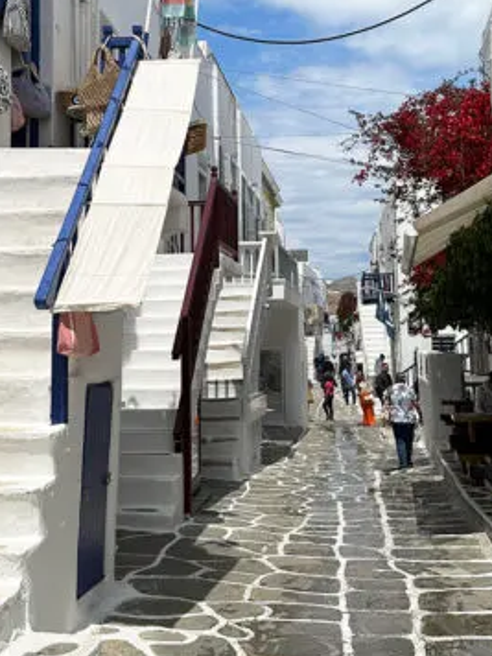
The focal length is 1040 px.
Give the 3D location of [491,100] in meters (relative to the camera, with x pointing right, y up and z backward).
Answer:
(3.11, 2.89, -13.07)

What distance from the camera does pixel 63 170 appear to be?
9509mm

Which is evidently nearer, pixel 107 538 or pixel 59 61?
pixel 107 538

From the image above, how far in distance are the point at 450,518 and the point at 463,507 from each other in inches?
13.6

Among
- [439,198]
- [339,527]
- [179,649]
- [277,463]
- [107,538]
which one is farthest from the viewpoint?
[277,463]

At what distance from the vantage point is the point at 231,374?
15241 millimetres

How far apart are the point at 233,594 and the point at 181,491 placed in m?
3.06

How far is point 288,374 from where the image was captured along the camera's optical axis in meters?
27.4

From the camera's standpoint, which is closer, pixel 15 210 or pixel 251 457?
pixel 15 210

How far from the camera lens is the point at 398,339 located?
127 ft

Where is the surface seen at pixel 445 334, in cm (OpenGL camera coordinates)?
(566, -15, -3003)

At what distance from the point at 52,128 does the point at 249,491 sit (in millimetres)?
5601

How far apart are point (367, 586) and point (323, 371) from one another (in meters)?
25.1

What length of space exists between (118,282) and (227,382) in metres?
9.02

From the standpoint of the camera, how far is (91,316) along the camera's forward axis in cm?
688

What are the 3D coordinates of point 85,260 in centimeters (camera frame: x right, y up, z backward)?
(-103, 43, -669)

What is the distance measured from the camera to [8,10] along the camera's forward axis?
994 centimetres

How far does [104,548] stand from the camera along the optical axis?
7905mm

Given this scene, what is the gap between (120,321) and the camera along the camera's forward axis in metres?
7.87

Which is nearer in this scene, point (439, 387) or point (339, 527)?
point (339, 527)

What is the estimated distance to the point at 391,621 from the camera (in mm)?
7351

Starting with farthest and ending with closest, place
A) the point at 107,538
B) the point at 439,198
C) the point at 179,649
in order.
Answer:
1. the point at 439,198
2. the point at 107,538
3. the point at 179,649

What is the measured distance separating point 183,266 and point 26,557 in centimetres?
863
